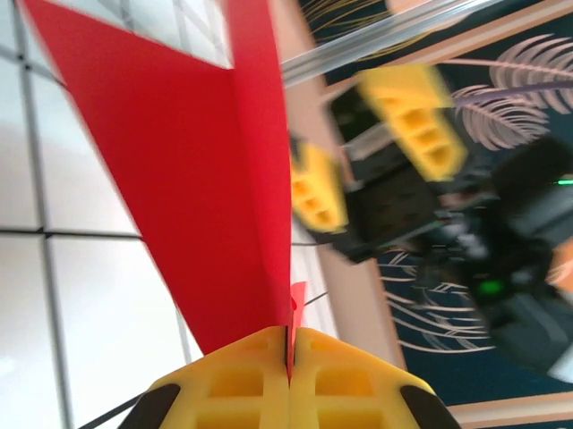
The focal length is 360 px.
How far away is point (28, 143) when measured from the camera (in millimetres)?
188

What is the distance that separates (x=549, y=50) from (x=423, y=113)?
2.352ft

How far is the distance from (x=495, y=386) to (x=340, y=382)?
74.3cm

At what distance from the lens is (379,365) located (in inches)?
2.77

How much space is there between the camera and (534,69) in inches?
26.74

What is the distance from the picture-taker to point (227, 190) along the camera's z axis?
0.489 feet

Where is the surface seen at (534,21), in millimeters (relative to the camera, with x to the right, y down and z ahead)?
(484, -377, 679)

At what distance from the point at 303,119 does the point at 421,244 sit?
2.075 ft

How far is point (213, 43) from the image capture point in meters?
0.50

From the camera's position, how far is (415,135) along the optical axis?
172mm

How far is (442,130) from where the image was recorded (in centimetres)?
16.7

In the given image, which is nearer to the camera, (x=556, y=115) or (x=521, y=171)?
(x=521, y=171)

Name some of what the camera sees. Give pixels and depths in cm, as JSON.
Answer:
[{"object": "white tiled table", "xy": [81, 296], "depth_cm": 19.3}, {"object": "red paper", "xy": [198, 188], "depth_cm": 14.7}]

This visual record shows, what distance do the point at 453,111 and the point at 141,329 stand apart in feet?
0.72

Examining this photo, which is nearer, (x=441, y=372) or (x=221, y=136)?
(x=221, y=136)

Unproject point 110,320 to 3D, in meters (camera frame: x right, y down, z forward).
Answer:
(-0.102, 0.061, 0.206)

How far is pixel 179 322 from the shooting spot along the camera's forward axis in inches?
10.40

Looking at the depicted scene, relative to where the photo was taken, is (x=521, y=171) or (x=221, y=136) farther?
(x=521, y=171)
